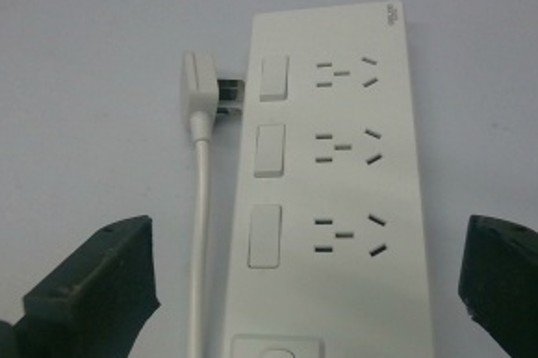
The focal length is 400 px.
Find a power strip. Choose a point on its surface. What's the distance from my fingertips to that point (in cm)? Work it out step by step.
Where the fingertips would meet: at (302, 236), depth ≈ 11.2 cm
Power strip: at (329, 351), depth ≈ 16.1 cm
Ahead = object depth − fingertip depth = 16.1 − 11.2 = 4.9 cm
Right of the fingertips ≈ 1.5 cm
Down from the fingertips ≈ 4.9 cm
Total distance = √(ahead² + right² + down²) = √(4.9² + 1.5² + 4.9²) = 7.1 cm
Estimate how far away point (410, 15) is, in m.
0.244
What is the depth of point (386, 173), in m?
0.184
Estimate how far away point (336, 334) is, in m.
0.162
